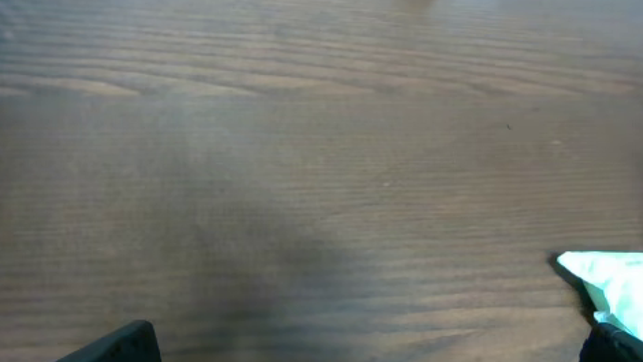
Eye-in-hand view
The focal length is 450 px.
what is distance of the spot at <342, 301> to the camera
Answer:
About 22 cm
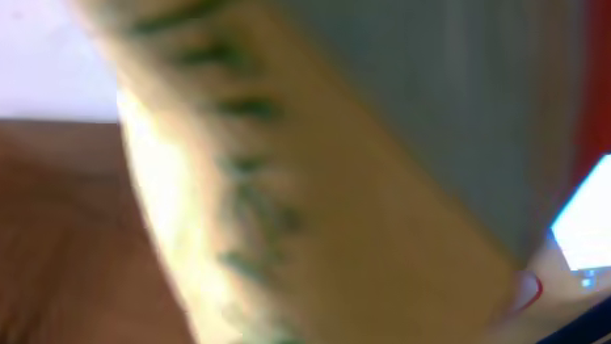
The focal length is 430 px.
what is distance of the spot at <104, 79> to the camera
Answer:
About 47 cm
